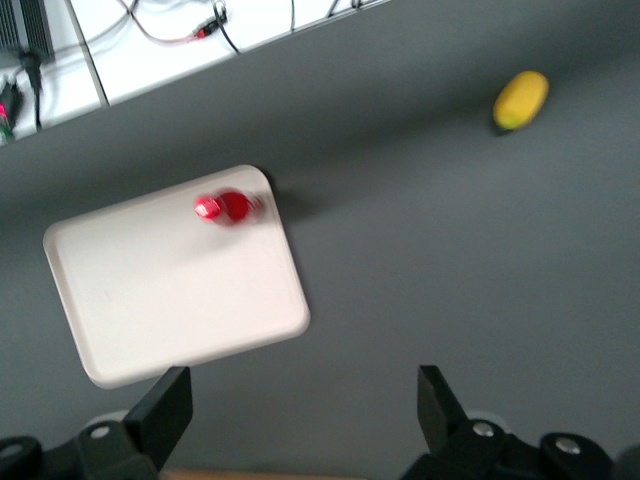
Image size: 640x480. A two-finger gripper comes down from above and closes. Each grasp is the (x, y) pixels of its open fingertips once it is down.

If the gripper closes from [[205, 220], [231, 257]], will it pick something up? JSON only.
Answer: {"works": false, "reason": "finger_hits_object"}

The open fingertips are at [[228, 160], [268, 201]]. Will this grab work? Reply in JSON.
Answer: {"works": false, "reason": "misses"}

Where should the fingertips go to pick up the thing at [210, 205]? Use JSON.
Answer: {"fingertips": [[210, 179], [232, 238]]}

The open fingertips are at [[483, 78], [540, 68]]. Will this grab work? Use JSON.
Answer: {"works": false, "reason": "slips"}

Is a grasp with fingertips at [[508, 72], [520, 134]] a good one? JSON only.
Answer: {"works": true}

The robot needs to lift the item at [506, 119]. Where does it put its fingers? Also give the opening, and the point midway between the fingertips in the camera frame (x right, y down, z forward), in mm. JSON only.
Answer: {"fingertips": [[487, 105], [544, 96]], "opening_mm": 81, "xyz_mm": [268, -195, 536]}

